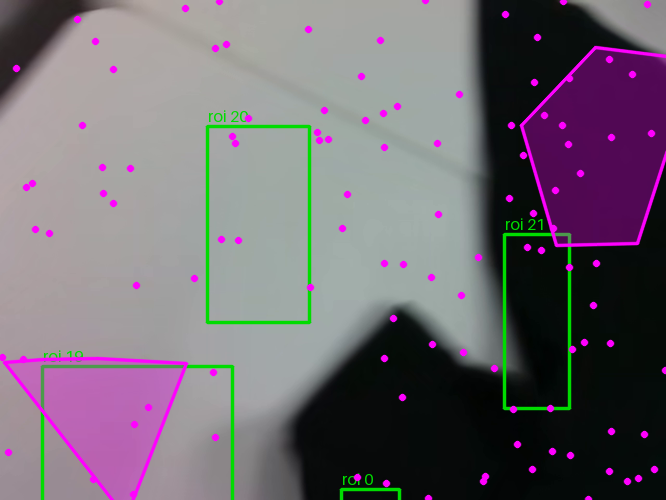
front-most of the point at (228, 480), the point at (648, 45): The point at (228, 480)
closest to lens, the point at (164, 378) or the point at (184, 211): The point at (164, 378)
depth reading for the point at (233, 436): 0.22m
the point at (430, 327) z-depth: 0.29m
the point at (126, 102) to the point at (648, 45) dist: 0.51m
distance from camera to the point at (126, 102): 0.29m
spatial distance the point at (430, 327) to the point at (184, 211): 0.12m
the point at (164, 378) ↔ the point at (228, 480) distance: 0.04m
